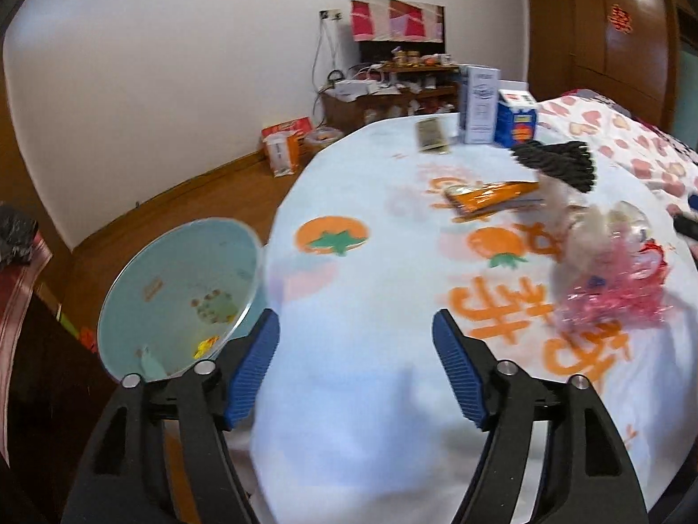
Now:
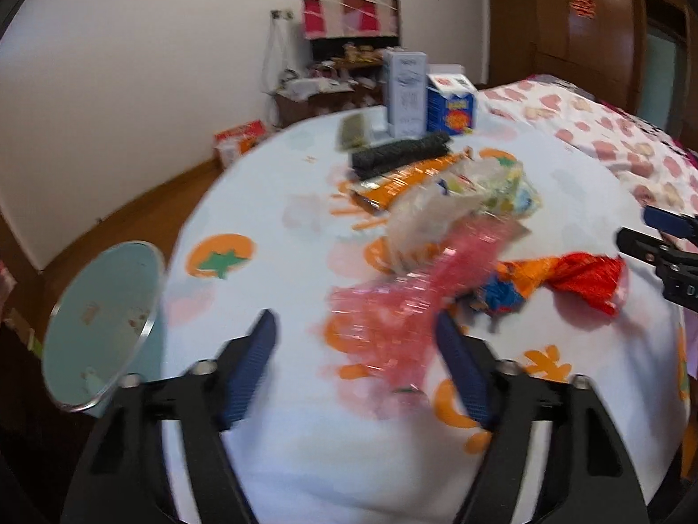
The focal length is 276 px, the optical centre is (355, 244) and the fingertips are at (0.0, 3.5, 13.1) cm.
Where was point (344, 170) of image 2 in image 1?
[431, 169]
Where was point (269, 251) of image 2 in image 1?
[382, 234]
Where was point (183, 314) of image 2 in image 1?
[303, 287]
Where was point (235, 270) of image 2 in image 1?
[353, 249]
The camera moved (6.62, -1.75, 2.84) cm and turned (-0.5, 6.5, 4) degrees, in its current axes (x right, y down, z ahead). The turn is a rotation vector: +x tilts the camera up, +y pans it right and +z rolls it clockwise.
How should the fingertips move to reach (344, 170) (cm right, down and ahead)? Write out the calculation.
In image 1: (431, 169)
Lens distortion: too large to triangulate
Depth by eye ≈ 31.5 cm
Right of the camera ≈ -1.3 cm
Down from the camera ≈ -8.6 cm
Offset = (right, down, depth) - fingertips = (-1.3, -8.6, 31.5) - (0.0, 3.5, 13.1) = (-1.3, -12.1, 18.4) cm
Is that point where the fingertips would close? no
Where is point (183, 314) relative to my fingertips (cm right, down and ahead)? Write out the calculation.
In image 1: (303, 287)
Lens distortion: too large to triangulate
Depth by eye ≈ 16.8 cm
Right of the camera ≈ -12.5 cm
Down from the camera ≈ 5.1 cm
Offset = (right, down, depth) - fingertips = (-12.5, 5.1, 16.8) - (0.0, 3.5, 13.1) = (-12.5, 1.6, 3.7) cm
Is that point where the fingertips would close? no
